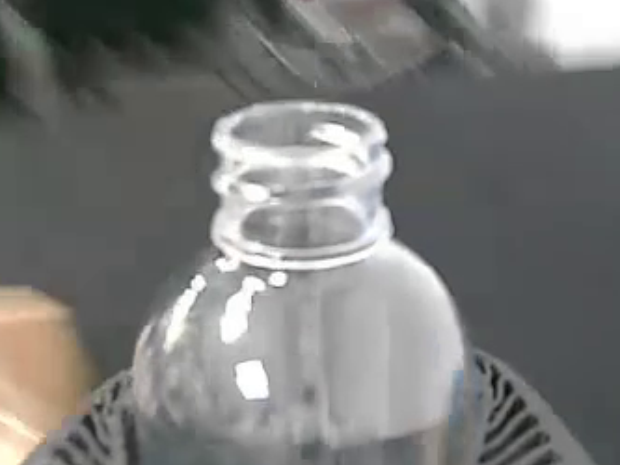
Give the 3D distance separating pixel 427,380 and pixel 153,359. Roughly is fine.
3cm

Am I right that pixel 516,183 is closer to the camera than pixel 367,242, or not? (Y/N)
N

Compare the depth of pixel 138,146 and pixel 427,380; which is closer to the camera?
Pixel 427,380

